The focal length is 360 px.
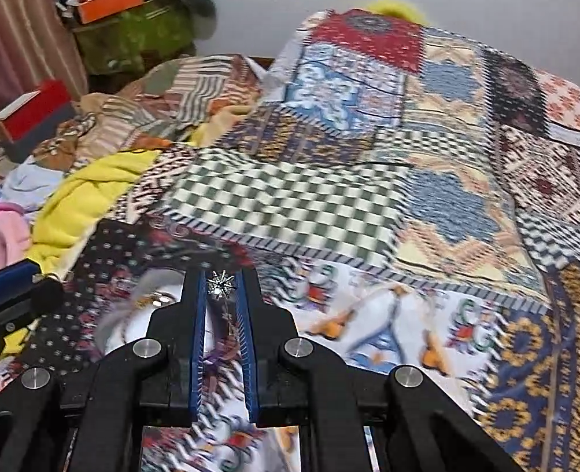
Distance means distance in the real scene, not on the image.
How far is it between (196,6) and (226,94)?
845mm

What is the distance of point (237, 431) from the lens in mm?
238

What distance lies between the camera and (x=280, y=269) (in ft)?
1.080

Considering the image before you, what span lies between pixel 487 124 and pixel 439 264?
0.398 meters

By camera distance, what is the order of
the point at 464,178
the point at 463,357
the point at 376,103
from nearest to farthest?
the point at 463,357, the point at 464,178, the point at 376,103

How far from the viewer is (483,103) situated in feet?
1.882

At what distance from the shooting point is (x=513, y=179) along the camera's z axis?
0.500 meters

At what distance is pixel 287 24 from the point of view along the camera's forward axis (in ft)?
4.710

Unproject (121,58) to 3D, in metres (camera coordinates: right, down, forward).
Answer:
(-0.739, -0.798, 1.337)

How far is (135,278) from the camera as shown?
0.330 meters

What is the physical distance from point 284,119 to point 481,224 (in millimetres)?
352

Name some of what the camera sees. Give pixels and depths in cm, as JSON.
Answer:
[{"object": "star pendant", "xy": [219, 284], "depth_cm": 32.4}]

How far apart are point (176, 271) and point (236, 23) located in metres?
1.615

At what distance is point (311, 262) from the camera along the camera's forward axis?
32.0cm

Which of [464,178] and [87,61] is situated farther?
[87,61]

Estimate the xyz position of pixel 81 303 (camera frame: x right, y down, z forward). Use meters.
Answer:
(-0.220, 0.080, 0.334)

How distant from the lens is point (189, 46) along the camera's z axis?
1.619 meters

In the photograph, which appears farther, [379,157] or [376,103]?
[376,103]
